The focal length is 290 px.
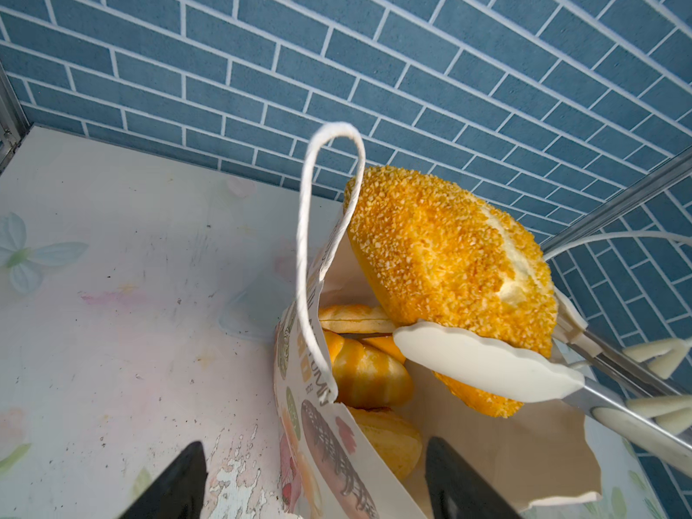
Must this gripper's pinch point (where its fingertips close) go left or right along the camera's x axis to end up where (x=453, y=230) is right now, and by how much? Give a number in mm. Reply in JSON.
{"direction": "right", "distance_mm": 60}

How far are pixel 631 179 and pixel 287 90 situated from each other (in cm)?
78.3

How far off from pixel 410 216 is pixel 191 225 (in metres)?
0.42

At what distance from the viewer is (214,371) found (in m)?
0.35

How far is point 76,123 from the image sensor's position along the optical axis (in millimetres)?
449

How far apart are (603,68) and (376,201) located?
0.59m

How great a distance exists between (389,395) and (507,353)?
0.463 feet

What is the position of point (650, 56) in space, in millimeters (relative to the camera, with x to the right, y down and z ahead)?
(459, -287, 529)

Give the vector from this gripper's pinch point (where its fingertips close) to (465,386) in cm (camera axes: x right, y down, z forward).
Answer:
(7.3, 0.5, 6.7)

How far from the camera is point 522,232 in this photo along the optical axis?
0.512 feet

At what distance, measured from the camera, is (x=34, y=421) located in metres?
0.25

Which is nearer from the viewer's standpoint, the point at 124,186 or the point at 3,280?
the point at 3,280

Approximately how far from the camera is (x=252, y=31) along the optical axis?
1.320 feet

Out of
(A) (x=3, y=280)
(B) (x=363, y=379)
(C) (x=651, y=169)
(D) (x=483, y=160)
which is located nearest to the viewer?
(B) (x=363, y=379)

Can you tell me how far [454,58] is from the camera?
47.3 centimetres

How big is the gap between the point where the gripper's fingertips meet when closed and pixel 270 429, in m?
0.31

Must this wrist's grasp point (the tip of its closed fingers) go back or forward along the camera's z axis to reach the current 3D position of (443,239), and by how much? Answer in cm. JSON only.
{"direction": "forward", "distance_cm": 5.3}

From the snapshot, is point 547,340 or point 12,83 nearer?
point 547,340

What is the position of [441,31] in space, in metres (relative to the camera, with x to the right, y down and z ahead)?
(0.127, -0.290, 0.443)

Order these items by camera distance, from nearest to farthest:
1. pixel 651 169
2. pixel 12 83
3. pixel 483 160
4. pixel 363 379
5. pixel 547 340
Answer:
1. pixel 547 340
2. pixel 363 379
3. pixel 12 83
4. pixel 483 160
5. pixel 651 169

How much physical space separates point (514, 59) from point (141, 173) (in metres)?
0.60

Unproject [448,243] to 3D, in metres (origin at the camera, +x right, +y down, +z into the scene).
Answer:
(0.046, -0.006, 0.142)

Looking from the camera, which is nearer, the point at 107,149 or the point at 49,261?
the point at 49,261

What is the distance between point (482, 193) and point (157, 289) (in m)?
0.68

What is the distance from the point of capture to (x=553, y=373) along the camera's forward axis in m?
0.13

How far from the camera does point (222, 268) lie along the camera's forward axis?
1.437 ft

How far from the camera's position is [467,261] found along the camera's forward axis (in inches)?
5.47
